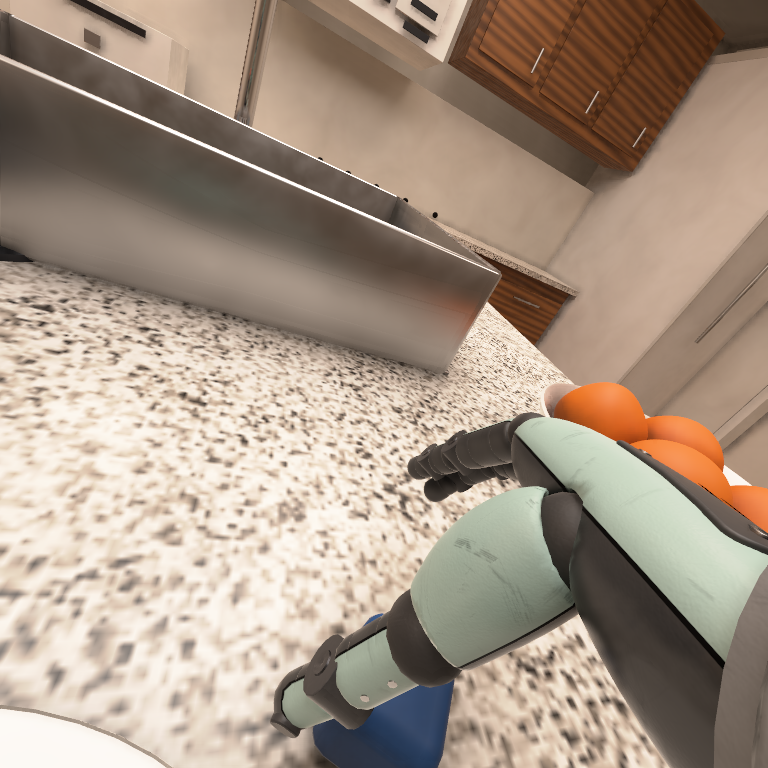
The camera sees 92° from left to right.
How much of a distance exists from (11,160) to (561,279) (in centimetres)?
344.7

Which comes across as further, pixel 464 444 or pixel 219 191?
pixel 219 191

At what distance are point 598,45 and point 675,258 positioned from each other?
4.435ft

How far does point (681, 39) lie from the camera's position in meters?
2.27

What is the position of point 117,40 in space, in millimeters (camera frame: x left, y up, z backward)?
(1220, 1573, -1695)

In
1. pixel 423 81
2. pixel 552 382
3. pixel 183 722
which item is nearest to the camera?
pixel 183 722

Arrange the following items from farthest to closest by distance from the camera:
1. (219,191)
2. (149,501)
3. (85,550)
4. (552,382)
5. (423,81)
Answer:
(423,81) > (552,382) > (219,191) > (149,501) > (85,550)

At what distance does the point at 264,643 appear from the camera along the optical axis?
0.15 meters

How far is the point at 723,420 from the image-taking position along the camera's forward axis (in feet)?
7.76

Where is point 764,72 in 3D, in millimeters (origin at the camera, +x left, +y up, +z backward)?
(-2157, 1766, -2099)

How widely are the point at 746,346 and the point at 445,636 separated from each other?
3235 millimetres

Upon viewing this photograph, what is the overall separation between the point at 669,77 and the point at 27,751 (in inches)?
142.90

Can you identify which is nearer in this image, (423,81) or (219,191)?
(219,191)

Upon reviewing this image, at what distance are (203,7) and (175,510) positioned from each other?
2.91 m

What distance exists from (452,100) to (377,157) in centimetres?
88.1

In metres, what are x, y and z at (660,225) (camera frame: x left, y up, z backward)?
(-1.830, 1.049, -2.450)

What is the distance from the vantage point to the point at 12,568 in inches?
5.32

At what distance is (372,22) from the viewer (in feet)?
6.13

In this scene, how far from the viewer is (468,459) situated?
0.456ft

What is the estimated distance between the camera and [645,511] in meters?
0.06

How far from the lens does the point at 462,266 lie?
0.36 meters

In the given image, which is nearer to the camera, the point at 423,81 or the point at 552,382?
the point at 552,382

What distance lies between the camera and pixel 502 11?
2.03 meters
